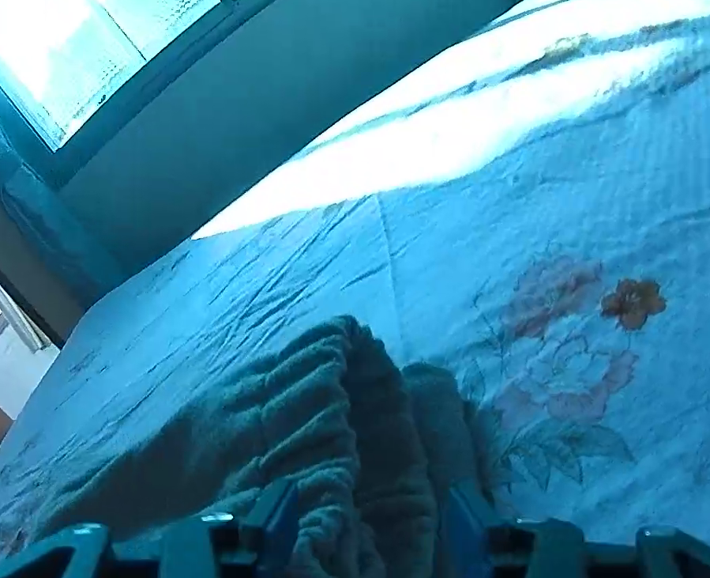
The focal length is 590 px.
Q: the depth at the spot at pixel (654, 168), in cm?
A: I'd estimate 30.6cm.
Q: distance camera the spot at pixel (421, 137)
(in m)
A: It's 0.677m away.
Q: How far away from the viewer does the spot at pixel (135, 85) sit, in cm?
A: That's 172.1cm.
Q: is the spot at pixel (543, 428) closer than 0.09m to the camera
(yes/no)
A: No.
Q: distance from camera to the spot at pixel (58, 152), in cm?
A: Approximately 179.7cm.
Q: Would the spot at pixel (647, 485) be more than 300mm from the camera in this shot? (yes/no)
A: No.
